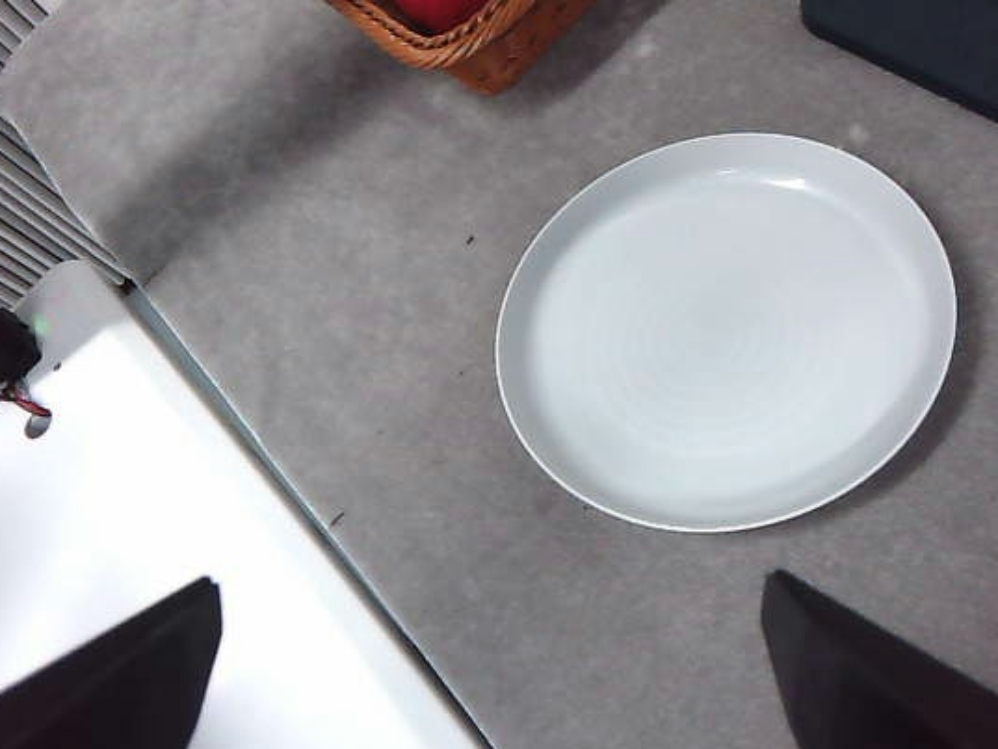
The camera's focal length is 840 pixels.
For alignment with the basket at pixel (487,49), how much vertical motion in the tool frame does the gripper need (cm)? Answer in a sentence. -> In the gripper's frame, the basket at pixel (487,49) sits relative to its pointing line, up or down, at 8.3 cm up.
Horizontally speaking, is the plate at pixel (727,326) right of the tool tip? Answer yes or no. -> Yes
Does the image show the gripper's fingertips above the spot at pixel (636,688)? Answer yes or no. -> Yes.
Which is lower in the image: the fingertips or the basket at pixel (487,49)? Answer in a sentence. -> In the image, the fingertips appear lower than the basket at pixel (487,49).
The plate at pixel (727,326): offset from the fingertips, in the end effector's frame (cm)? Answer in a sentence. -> Using the gripper's own axes, the move from the fingertips to the plate at pixel (727,326) is 10.1 cm right, 3.0 cm down and 24.5 cm forward.
